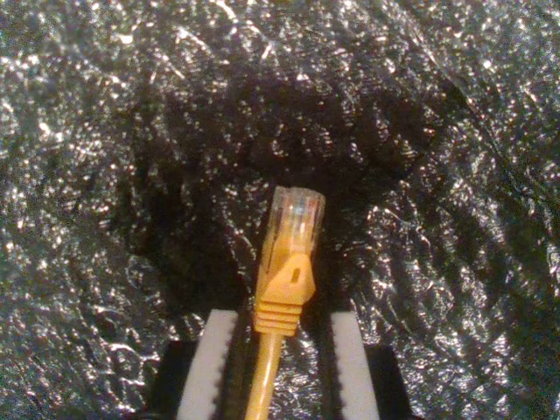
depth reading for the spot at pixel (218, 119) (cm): 12.6
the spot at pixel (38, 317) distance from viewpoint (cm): 13.9
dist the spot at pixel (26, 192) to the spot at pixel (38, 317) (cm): 3.4
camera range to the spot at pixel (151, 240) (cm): 13.4
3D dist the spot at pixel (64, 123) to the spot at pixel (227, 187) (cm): 4.0
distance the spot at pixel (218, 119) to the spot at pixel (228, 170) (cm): 1.3
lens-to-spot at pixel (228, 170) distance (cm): 13.0
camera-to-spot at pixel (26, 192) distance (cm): 12.7
